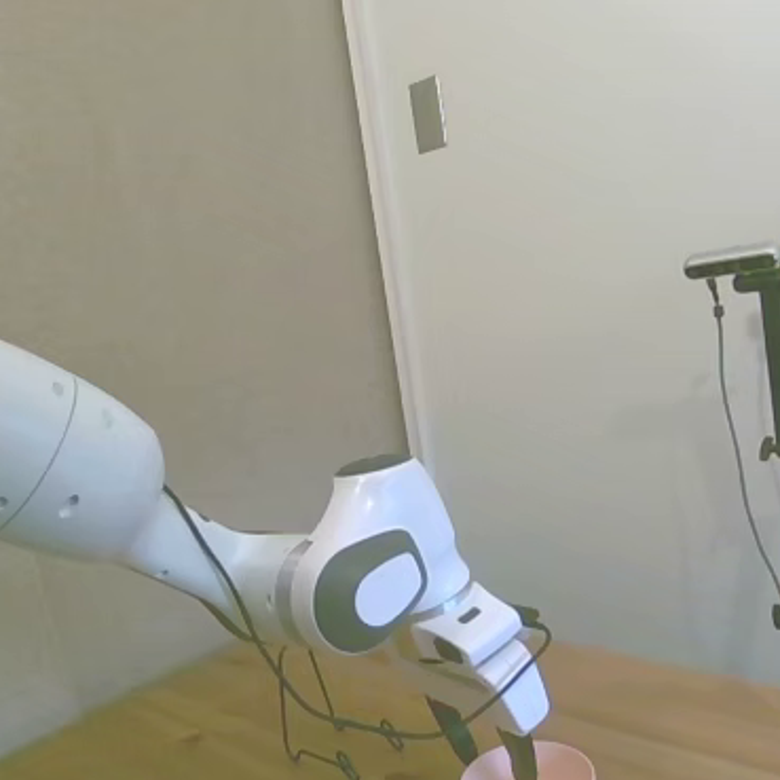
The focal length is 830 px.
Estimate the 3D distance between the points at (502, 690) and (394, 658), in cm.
17.7
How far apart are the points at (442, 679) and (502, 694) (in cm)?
9.7
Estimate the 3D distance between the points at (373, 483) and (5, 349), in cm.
28.4
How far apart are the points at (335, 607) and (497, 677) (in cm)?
15.7
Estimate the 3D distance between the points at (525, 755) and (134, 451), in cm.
45.3
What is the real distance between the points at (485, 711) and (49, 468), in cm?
42.2
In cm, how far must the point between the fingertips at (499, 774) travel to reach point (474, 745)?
4.4
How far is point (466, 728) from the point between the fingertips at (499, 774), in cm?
5.7
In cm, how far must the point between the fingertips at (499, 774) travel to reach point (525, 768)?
6.1
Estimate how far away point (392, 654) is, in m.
0.830
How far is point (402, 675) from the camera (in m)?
0.836
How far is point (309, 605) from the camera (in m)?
0.621
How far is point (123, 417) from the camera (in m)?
0.499
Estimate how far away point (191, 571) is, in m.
0.655
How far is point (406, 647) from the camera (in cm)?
73.3
